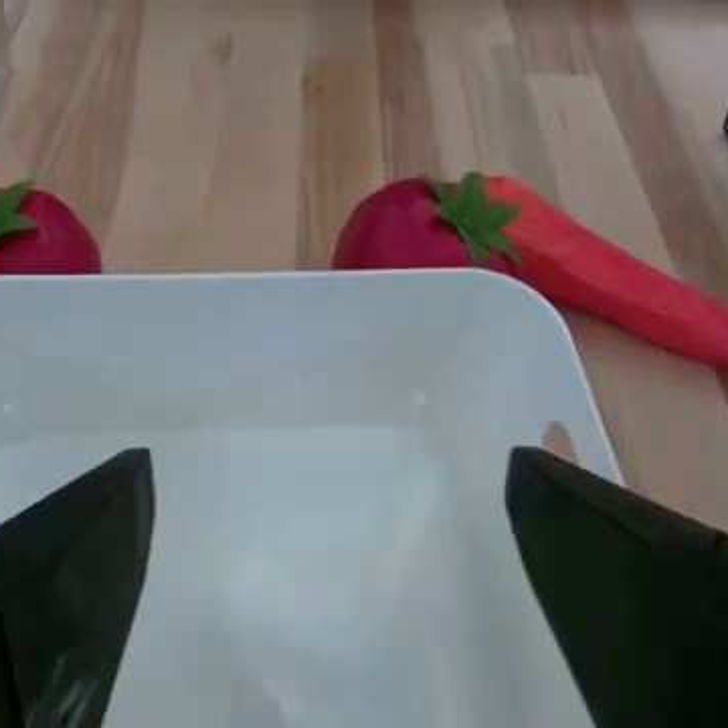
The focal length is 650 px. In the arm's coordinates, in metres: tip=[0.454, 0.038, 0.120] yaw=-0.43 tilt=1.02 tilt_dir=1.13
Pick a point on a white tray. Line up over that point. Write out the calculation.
White tray: pixel (328, 395)
Where the gripper would land: (300, 658)
Error right in the picture ≈ 0.012 m
Error up in the picture ≈ 0.082 m
Picture right, in the arm's axes = (cos(yaw), sin(yaw)) = (cos(-0.43), sin(-0.43)) = (0.909, -0.417)
Picture up, in the arm's axes = (-sin(yaw), cos(yaw)) = (0.417, 0.909)
Move = error right · picture right + error up · picture up = 0.012 · (0.909, -0.417) + 0.082 · (0.417, 0.909) = (0.045, 0.070) m
New position = tip + move = (0.454, 0.038) + (0.045, 0.070) = (0.499, 0.108) m
Length of the move = √(0.045² + 0.070²) = 0.083 m
Lined up before moving (within 0.02 m)? 0.083 ≥ 0.02, so no
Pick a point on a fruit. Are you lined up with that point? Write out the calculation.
Fruit: pixel (9, 231)
Where the gripper would land: (300, 658)
Error right in the picture ≈ -0.098 m
Error up in the picture ≈ 0.118 m
Picture right, in the arm's axes = (cos(yaw), sin(yaw)) = (cos(-0.43), sin(-0.43)) = (0.909, -0.417)
Picture up, in the arm's axes = (-sin(yaw), cos(yaw)) = (0.417, 0.909)
Move = error right · picture right + error up · picture up = -0.098 · (0.909, -0.417) + 0.118 · (0.417, 0.909) = (-0.040, 0.148) m
New position = tip + move = (0.454, 0.038) + (-0.040, 0.148) = (0.414, 0.186) m
Length of the move = √((-0.040)² + 0.148²) = 0.153 m
Lined up (within 0.02 m)? 0.153 ≥ 0.02, so no
